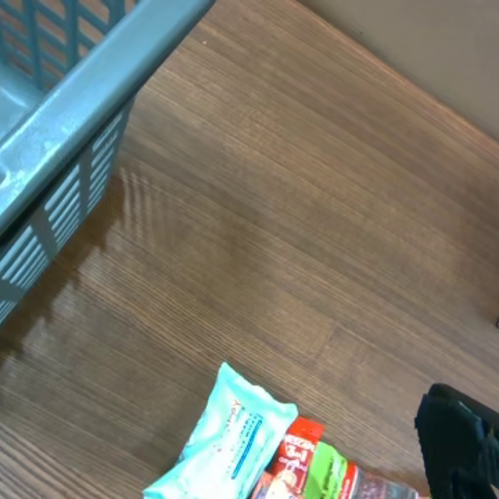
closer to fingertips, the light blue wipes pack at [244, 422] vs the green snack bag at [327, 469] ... light blue wipes pack
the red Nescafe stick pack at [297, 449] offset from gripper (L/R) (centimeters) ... right 8.5
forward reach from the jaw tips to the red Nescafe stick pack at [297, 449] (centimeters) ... 19.6
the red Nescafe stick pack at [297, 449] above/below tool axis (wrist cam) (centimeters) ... down 24.7
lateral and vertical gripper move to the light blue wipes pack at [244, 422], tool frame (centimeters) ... right 3.8 and down 21.3
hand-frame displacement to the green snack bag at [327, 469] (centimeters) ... right 11.0, down 26.0 and forward 18.8
